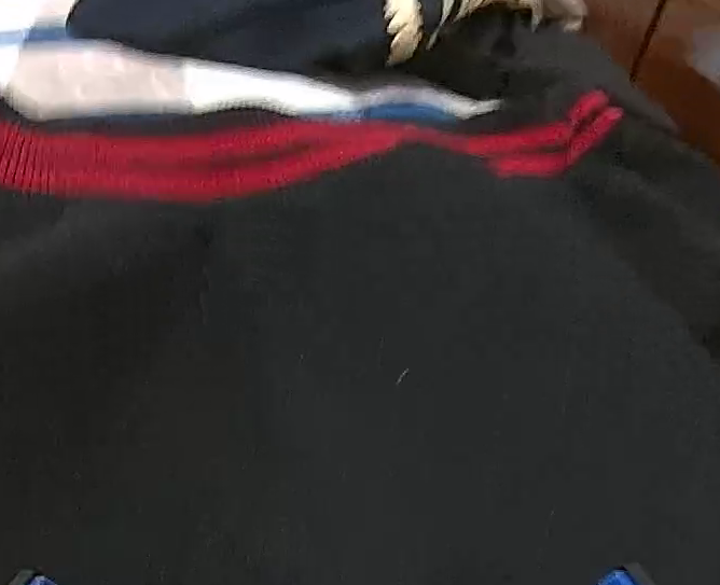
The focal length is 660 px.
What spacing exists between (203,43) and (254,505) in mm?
548

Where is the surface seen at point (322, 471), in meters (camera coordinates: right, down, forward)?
(-0.008, 0.039, 0.143)

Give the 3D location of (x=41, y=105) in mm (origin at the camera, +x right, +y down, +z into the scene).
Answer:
(-244, -155, 466)

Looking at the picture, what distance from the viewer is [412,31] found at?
0.56m

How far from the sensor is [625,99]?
71.2 centimetres

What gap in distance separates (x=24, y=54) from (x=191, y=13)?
0.17 meters

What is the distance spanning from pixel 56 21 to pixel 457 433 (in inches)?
28.46

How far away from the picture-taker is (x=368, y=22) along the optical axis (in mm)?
563

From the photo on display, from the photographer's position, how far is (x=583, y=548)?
0.14 meters

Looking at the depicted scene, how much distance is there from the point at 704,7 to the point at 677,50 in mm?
101

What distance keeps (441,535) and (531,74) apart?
2.071ft

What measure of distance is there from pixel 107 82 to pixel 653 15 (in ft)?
3.27

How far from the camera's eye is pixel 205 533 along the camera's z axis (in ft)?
0.41

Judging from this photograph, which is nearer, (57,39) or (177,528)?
(177,528)

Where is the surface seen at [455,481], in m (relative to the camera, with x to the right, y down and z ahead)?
(0.022, 0.042, 0.146)

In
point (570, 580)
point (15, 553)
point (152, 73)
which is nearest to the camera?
point (15, 553)

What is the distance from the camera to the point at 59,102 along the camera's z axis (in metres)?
0.48

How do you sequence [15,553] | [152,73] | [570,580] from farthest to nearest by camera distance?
[152,73]
[570,580]
[15,553]

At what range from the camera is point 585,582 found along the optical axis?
0.424ft

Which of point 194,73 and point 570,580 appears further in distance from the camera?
point 194,73

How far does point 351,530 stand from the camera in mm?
131

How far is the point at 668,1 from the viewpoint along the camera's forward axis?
104.7 cm

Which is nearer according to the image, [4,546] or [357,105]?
[4,546]
